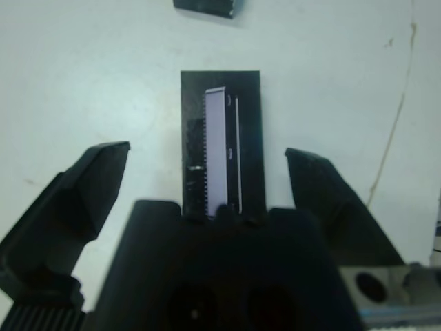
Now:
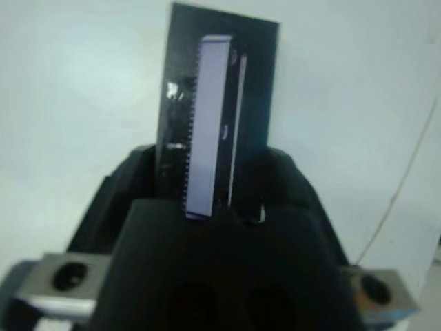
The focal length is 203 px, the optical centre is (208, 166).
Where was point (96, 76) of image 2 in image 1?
[109, 119]
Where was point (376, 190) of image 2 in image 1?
[354, 181]
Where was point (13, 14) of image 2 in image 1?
[49, 84]
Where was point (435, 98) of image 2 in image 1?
[404, 89]
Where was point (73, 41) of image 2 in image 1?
[91, 97]
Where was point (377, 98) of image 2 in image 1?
[339, 100]
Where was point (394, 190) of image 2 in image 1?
[373, 179]
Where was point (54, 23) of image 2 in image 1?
[78, 87]
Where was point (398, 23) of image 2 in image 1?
[351, 33]
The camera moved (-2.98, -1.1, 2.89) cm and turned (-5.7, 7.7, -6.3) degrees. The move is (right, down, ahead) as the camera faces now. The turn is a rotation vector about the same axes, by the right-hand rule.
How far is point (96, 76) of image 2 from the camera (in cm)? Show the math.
In image 1: (109, 119)
Lens distortion: small
Corrected for the turn = (109, 119) rotated by (5.7, -7.7, 6.3) degrees = (76, 79)
Parallax in x = 76 - 96 = -20 px
Pixels from centre = 76 - 208 = -132 px
Depth = (focal length × move right - pixels from centre × move ahead) / parallax = (203 × (-2.98) - (-132) × 2.89) / (-20) = (-604.94 - (-381.48)) / (-20) = -223.46 / (-20) = 11.2 cm
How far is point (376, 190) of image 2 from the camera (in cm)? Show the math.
In image 1: (354, 181)
Lens distortion: small
Corrected for the turn = (354, 181) rotated by (5.7, -7.7, 6.3) degrees = (314, 174)
Parallax in x = 314 - 376 = -62 px
Pixels from centre = 314 - 208 = 106 px
Depth = (focal length × move right - pixels from centre × move ahead) / parallax = (203 × (-2.98) - 106 × 2.89) / (-62) = (-604.94 - 306.34) / (-62) = -911.28 / (-62) = 14.7 cm
